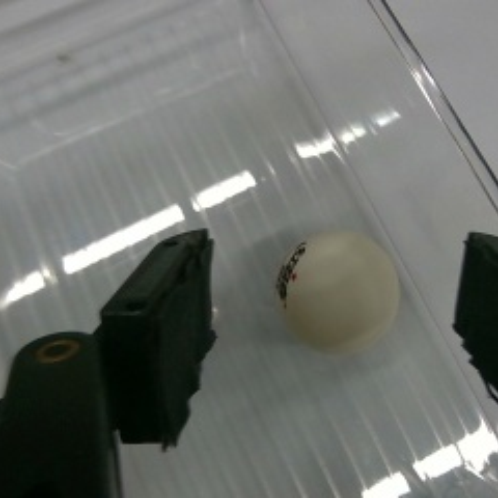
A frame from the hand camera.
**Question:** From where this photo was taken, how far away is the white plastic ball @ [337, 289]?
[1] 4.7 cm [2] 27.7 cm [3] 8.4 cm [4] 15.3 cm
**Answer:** 4

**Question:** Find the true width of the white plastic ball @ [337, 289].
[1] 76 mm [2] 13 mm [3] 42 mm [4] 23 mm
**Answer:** 3

